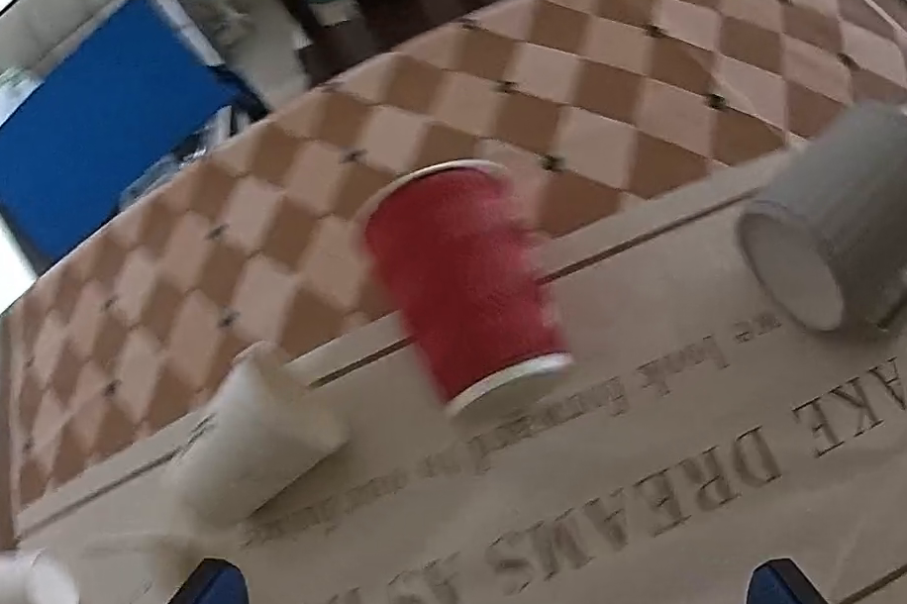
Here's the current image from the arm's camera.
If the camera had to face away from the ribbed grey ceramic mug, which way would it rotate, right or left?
left
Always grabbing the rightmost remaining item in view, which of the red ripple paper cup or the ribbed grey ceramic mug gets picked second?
the red ripple paper cup
